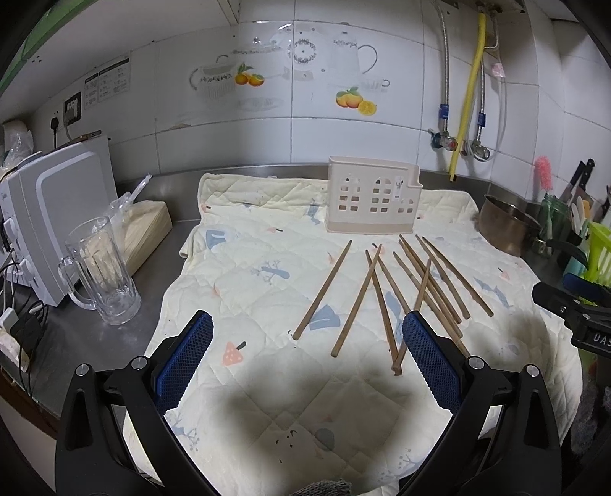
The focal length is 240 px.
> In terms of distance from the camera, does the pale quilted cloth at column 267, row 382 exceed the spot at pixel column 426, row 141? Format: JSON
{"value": false}
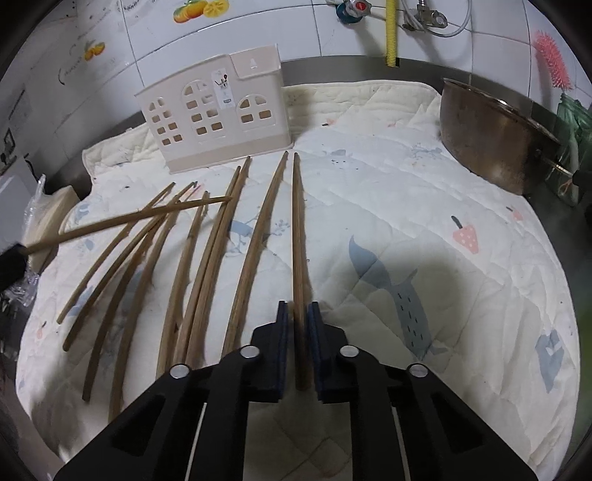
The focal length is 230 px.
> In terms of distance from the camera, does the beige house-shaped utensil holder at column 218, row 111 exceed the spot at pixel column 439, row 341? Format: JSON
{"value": true}
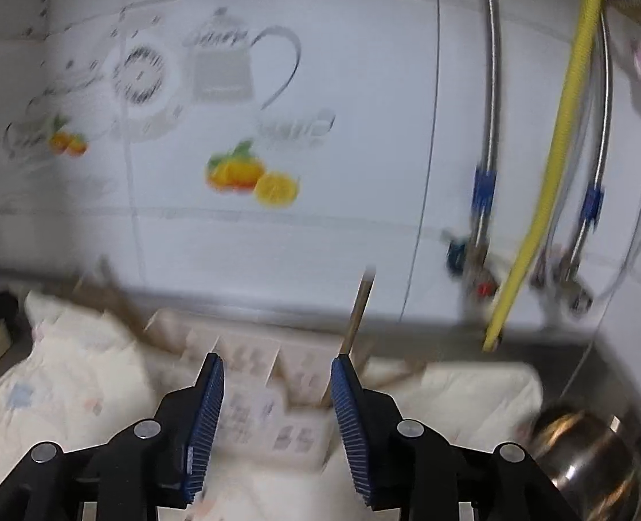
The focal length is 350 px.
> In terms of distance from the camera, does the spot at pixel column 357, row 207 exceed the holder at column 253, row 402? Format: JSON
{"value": true}
